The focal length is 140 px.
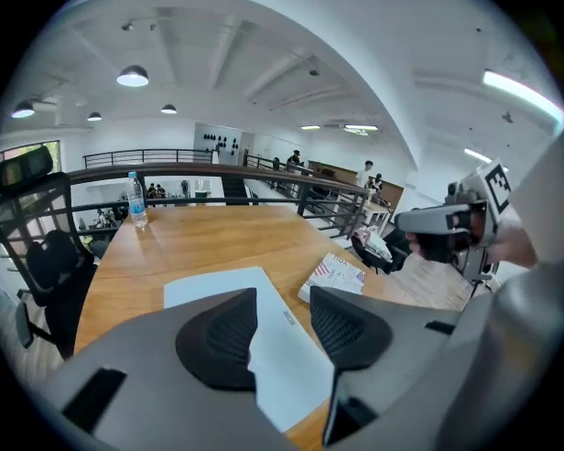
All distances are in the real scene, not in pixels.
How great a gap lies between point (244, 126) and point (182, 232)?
22.297 ft

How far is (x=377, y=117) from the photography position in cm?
324.6

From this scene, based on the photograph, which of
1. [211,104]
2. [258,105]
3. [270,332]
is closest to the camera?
[270,332]

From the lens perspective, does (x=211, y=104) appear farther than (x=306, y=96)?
Yes

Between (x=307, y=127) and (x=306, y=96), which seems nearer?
(x=306, y=96)

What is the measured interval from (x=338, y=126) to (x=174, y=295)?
21.028 feet

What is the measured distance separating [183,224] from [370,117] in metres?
5.749

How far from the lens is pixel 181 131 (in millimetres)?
4157

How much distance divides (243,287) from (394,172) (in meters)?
6.185

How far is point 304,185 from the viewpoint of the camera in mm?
1213

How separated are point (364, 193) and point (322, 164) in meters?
5.447

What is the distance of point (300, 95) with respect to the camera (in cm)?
359.6

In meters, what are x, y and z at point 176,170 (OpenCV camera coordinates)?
(-0.610, -0.315, 0.647)

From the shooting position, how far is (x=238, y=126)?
5.250 m

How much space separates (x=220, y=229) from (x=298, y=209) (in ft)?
2.903

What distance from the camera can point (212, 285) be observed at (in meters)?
0.290

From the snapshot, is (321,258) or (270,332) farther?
(321,258)

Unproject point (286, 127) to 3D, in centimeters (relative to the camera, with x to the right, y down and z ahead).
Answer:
(20.6, -502.1, 614.2)

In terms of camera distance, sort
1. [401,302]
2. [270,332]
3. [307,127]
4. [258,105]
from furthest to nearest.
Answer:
[307,127], [258,105], [401,302], [270,332]

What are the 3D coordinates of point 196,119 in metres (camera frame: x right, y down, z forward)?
(-3.496, -4.315, 4.205)

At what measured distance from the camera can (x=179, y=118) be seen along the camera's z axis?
3841 millimetres

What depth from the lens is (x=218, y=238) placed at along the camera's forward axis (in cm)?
52.8

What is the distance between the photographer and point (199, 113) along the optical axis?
4.099 metres
